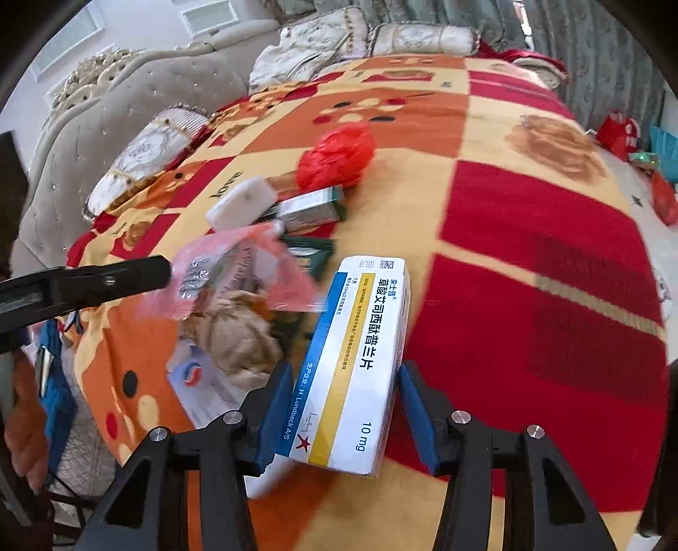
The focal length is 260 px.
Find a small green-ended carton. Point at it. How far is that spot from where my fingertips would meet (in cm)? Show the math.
Where the fingertips would meet: at (343, 373), depth: about 12.9 cm
Small green-ended carton: at (314, 208), depth: about 19.6 cm
Forward = object depth - fingertip depth = 19.6 - 12.9 = 6.7 cm
Right of the fingertips: about -2.2 cm
Down from the fingertips: about -10.9 cm
Distance = sqrt(forward^2 + right^2 + down^2) = sqrt(6.7^2 + (-2.2)^2 + (-10.9)^2) = 13.0 cm
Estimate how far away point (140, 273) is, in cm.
10.7
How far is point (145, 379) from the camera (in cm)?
18.7
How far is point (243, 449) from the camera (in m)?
0.07
